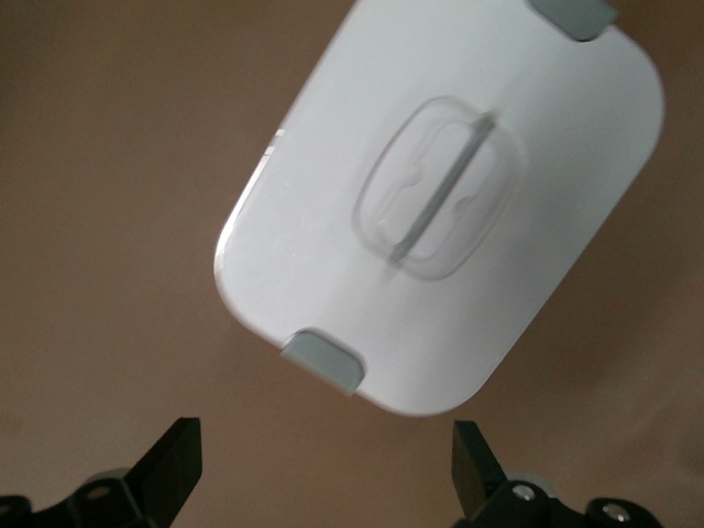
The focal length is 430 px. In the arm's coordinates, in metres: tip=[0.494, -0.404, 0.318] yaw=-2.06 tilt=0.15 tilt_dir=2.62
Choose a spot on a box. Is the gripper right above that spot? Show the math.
Box: pixel (441, 221)
Going straight down, the gripper lands at: (342, 297)
Gap right in the picture: about 0.076 m
Gap up in the picture: about 0.057 m
Picture right, in the arm's axes = (cos(yaw), sin(yaw)) = (cos(-2.06), sin(-2.06)) = (-0.470, -0.883)
Picture up, in the arm's axes = (-sin(yaw), cos(yaw)) = (0.883, -0.470)
Move = gap right * picture right + gap up * picture up = 0.076 * (-0.470, -0.883) + 0.057 * (0.883, -0.470) = (0.015, -0.094) m
Goal = tip + move = (0.494, -0.404) + (0.015, -0.094) = (0.509, -0.498) m
Distance to move = sqrt(0.015^2 + (-0.094)^2) = 0.095 m
Lined up (within 0.02 m)? 0.095 >= 0.02, so no
